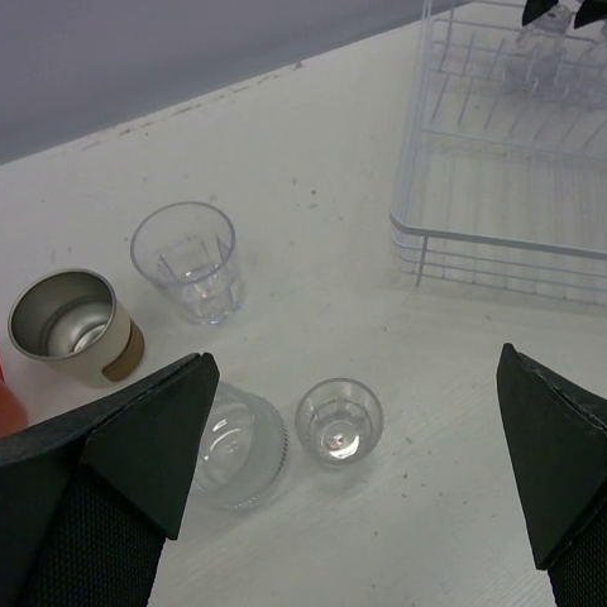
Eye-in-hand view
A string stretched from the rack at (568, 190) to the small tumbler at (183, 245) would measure 16.5 inches.
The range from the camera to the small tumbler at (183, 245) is 17.6 inches.
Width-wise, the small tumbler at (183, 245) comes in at 4.2 inches.
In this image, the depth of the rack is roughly 22.1 inches.
